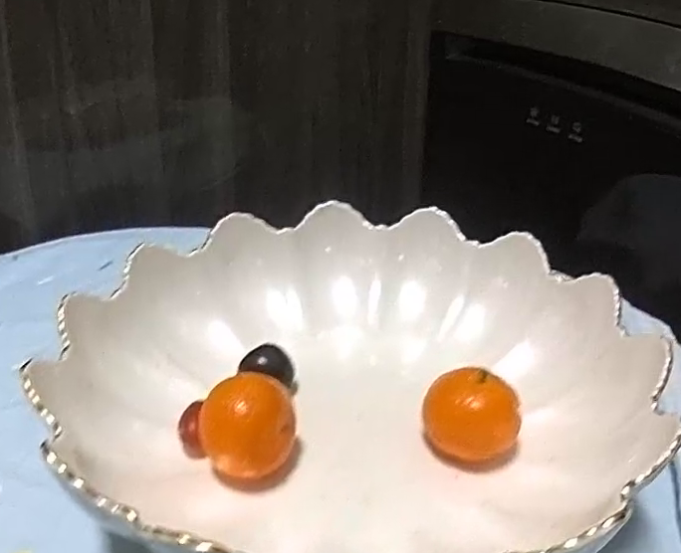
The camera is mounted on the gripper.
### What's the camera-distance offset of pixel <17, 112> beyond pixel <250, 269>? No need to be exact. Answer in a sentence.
Pixel <17, 112> is farther by 7 in.

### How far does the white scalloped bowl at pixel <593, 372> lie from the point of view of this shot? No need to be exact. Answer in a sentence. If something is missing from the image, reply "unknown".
The white scalloped bowl at pixel <593, 372> sits about 11 in away.

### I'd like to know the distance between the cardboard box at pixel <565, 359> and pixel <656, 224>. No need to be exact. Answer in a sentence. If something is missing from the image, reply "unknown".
unknown

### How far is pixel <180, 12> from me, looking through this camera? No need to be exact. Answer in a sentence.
The depth is 23 in.

